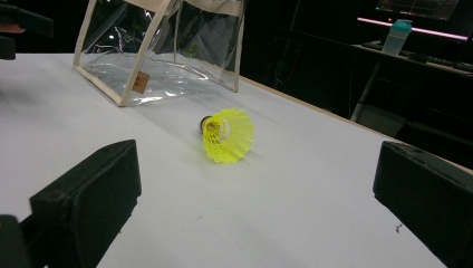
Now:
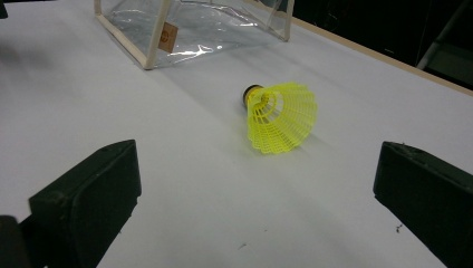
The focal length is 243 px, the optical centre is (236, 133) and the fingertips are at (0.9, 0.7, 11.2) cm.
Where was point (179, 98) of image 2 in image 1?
[148, 127]
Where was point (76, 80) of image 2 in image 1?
[58, 112]
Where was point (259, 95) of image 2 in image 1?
[212, 123]
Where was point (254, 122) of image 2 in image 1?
[208, 142]
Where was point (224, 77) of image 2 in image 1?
[185, 114]
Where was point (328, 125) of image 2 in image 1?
[266, 147]
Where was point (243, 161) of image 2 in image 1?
[200, 168]
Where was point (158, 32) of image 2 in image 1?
[133, 78]
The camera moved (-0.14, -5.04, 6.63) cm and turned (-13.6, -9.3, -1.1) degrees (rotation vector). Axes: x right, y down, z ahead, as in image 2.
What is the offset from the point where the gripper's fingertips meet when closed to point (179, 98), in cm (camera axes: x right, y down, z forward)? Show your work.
Match in image 1: (148, 127)
Lens distortion: small
Corrected for the turn = (148, 127) rotated by (13.6, 9.3, 1.1) degrees = (189, 68)
Parallax in y = 68 - 98 = -30 px
Pixels from centre = 68 - 133 = -65 px
Depth = (focal length * move down - pixels from centre * move ahead) / parallax = (243 * (-5.04) - (-65) * 6.63) / (-30) = (-1224.72 - (-430.95)) / (-30) = -793.77 / (-30) = 26.5 cm
Right of the camera = (x - centre x) * depth / focal length = (179 - 236) * 26.5 / 243 = -6.2 cm
Down from the camera = (y - centre y) * depth / focal length = (98 - 133) * 26.5 / 243 = -3.8 cm
Offset = (right, down, depth) - fingertips = (-6.2, -3.8, 26.5) - (0.9, 0.7, 11.2) = (-7.1, -4.5, 15.3) cm
Would the fingertips close on that exact spot? no
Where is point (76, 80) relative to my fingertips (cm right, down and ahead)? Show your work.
Match in image 1: (58, 112)
Lens distortion: small
Corrected for the turn = (58, 112) rotated by (13.6, 9.3, 1.1) degrees = (107, 54)
Parallax in x = 107 - 76 = 31 px
Pixels from centre = 107 - 236 = -129 px
Depth = (focal length * move right - pixels from centre * move ahead) / parallax = (243 * (-0.14) - (-129) * 6.63) / 31 = (-34.02 - (-855.27)) / 31 = 821.25 / 31 = 26.5 cm
Right of the camera ~ -17.6 cm
Down from the camera ~ -5.8 cm
Offset = (right, down, depth) - fingertips = (-17.6, -5.8, 26.5) - (0.9, 0.7, 11.2) = (-18.5, -6.5, 15.3) cm
Would the fingertips close on that exact spot? no
